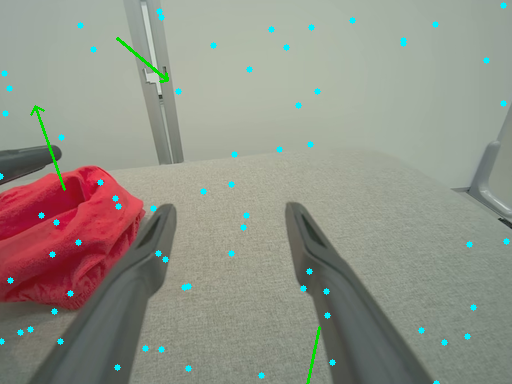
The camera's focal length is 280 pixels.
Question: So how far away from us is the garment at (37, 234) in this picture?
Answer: 20.5 cm

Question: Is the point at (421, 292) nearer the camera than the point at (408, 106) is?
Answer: yes

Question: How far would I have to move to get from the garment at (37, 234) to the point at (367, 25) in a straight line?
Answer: 79.8 cm

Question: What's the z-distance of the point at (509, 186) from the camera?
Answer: 100.1 cm

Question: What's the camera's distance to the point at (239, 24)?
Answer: 64.6 cm

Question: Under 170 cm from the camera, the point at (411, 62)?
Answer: yes

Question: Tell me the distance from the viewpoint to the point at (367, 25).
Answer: 69.4 cm

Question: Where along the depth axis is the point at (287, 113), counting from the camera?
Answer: 77.4 cm

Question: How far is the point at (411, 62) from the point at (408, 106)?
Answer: 11.8 cm

